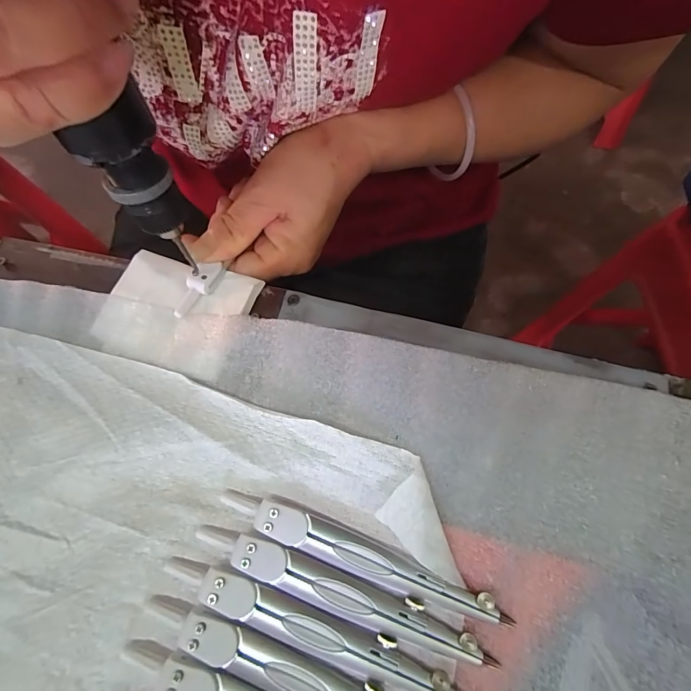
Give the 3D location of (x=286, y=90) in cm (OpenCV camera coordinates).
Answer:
(-2.8, -11.9, 17.8)

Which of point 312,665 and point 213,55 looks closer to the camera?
point 312,665

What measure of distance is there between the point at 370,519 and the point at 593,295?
599 mm

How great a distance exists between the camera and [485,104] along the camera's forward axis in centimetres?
24.9

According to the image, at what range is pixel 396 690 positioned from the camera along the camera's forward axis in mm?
147

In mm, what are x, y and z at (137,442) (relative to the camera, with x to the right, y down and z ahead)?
(-101, 47, 185)

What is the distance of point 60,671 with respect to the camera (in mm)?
147

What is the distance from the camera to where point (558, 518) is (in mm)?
162

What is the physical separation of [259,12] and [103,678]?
0.278 meters

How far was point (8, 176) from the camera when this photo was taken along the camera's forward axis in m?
0.773

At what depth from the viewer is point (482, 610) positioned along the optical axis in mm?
154

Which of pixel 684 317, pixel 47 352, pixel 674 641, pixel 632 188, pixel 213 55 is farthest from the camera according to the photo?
pixel 632 188

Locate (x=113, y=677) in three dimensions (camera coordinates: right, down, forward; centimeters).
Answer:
(-9.3, 13.4, 15.3)

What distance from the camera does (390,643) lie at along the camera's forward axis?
15.1 centimetres

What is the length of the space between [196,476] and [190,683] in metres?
0.077

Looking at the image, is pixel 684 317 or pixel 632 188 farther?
pixel 632 188

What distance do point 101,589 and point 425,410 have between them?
155 millimetres

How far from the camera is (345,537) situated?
16.6cm

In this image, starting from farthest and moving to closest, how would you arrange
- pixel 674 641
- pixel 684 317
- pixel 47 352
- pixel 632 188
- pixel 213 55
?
pixel 632 188
pixel 684 317
pixel 47 352
pixel 213 55
pixel 674 641

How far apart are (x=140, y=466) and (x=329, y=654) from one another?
0.118m

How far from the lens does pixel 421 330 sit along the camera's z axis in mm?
208

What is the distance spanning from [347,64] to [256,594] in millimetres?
234

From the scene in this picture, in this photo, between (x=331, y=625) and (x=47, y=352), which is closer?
(x=331, y=625)
